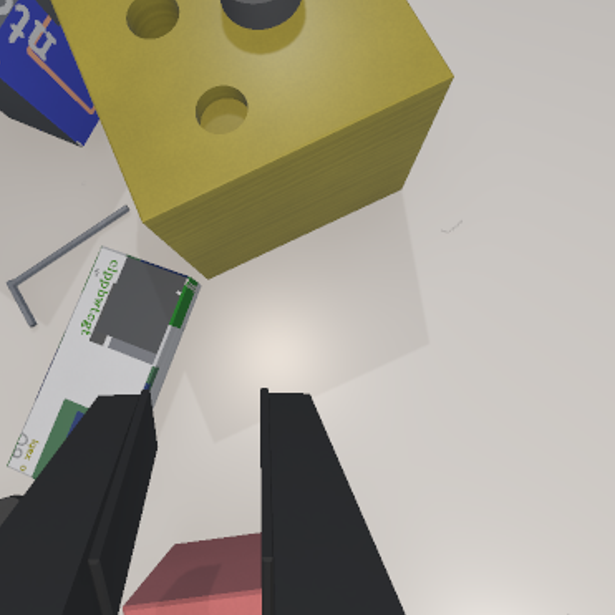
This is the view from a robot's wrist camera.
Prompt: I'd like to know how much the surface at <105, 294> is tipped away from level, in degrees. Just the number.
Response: 0

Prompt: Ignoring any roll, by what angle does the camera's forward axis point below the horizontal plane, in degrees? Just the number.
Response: 82

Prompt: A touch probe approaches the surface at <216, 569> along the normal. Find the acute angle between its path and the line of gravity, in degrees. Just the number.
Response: 90

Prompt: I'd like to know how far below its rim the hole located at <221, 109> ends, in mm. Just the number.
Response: 5

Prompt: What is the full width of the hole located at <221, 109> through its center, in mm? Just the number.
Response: 12

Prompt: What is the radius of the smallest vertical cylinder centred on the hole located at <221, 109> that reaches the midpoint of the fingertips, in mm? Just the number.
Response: 67

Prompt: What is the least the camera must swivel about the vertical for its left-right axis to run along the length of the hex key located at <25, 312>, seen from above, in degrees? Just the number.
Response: 34

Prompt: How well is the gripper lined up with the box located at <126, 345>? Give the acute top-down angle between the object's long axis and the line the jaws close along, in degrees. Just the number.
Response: 69

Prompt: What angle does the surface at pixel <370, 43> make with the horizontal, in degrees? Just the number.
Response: 0

